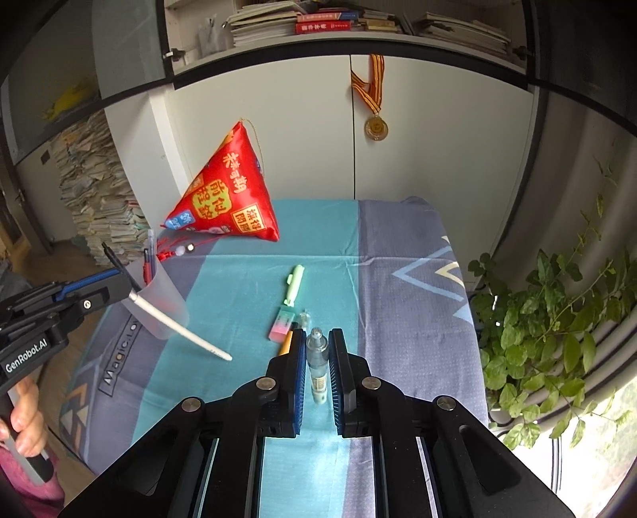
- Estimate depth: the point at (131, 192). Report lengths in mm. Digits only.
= 789
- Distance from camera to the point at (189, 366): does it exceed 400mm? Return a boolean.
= false
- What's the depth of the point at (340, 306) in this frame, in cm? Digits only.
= 30.8
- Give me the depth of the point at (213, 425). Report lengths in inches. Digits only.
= 2.5
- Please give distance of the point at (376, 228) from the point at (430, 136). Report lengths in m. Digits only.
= 0.359
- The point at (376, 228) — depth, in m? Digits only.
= 0.413
